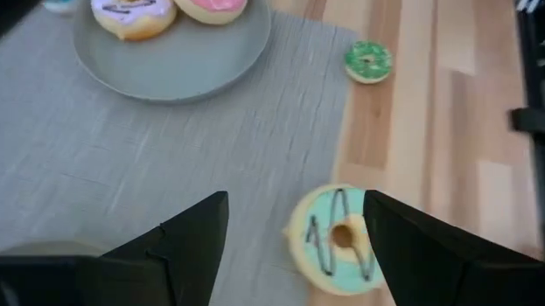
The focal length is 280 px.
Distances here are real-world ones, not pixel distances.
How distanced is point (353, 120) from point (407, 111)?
5.7cm

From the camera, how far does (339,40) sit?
12.27 inches

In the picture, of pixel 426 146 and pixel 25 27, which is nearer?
pixel 426 146

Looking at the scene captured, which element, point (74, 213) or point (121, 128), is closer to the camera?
point (74, 213)

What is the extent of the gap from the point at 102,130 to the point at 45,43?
0.407ft

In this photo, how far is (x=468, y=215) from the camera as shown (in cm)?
24.5

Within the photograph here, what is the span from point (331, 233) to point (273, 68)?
0.571ft

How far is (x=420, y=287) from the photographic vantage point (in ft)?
0.234

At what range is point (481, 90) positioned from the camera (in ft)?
0.982

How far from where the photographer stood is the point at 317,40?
310 millimetres

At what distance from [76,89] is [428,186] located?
340 millimetres

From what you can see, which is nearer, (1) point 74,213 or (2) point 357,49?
(1) point 74,213

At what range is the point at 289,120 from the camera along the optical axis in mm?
270

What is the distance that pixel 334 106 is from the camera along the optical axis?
279mm

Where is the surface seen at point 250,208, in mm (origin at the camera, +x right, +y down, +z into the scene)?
(-18, 46, 236)

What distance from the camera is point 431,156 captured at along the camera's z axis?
0.869ft

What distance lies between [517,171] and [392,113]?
0.127 m

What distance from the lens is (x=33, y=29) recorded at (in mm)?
293

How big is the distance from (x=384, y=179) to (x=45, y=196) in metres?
0.288

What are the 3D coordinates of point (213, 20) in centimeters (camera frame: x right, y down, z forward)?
(-6.0, -13.5, 28.9)

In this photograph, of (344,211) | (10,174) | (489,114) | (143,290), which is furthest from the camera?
(489,114)

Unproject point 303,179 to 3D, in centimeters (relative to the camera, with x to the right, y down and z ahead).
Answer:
(2.7, 2.3, 24.9)

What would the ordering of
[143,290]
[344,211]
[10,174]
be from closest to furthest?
[143,290] < [344,211] < [10,174]
